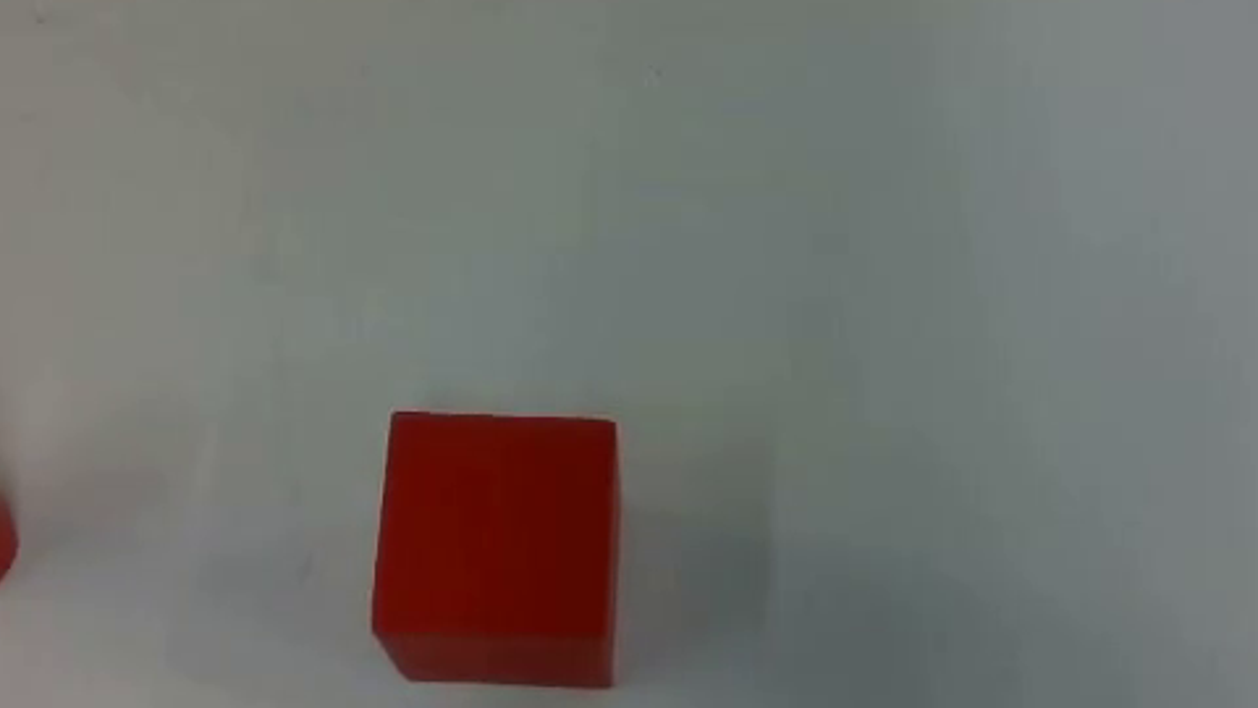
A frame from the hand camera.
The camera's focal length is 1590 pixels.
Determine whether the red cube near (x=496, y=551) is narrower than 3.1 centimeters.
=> no
